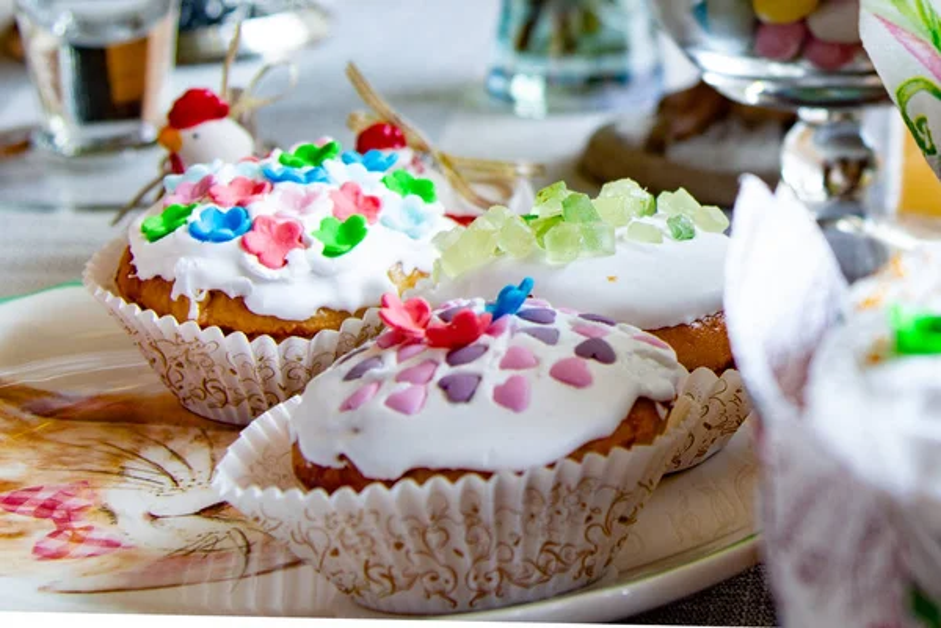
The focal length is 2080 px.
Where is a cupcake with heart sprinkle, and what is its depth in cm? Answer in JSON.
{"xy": [466, 454], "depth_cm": 31.8}
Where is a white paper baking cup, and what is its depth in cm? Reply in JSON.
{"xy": [449, 525], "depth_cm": 32.1}
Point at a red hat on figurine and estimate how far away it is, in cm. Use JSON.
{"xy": [196, 109], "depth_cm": 46.6}
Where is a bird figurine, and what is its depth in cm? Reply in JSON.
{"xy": [210, 124], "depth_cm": 46.8}
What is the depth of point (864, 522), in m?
0.26
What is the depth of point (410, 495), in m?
0.32
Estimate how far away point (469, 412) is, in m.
0.32
